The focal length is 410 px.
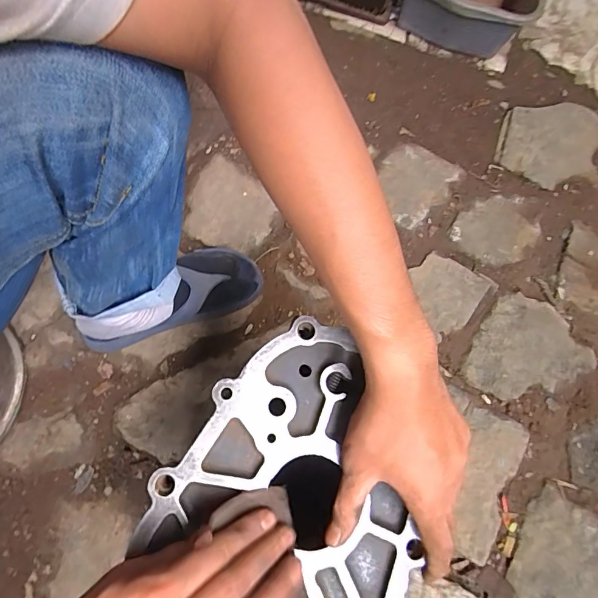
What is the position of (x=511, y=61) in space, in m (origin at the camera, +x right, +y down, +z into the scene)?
(0.422, -0.476, 0.807)

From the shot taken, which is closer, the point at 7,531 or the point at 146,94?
the point at 146,94

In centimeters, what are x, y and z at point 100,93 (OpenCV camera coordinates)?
(-8.6, -8.9, 16.5)

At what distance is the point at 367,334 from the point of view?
0.251 metres

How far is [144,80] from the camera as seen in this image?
0.178 m

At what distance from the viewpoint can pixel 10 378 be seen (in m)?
0.528

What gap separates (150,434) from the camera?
1.741 feet

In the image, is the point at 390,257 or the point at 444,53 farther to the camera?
the point at 444,53

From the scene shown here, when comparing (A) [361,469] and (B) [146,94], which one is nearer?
(B) [146,94]

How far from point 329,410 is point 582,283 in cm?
53.3

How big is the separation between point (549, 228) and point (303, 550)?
24.40 inches

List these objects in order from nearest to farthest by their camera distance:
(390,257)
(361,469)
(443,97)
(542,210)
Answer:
(390,257)
(361,469)
(542,210)
(443,97)

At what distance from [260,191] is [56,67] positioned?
0.504 metres

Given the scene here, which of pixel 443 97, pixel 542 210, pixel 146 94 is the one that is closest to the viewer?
pixel 146 94

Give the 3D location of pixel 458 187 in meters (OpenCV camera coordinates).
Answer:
(0.266, -0.191, 0.694)

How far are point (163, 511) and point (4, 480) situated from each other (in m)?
0.386

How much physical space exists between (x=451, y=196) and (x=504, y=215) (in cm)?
8.9

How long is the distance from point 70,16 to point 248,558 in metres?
0.289

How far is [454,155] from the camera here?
71.7 cm

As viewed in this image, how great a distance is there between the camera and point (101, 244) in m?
0.263

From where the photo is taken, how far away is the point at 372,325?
247 mm

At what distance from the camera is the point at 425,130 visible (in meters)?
0.734

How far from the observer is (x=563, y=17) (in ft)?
2.734
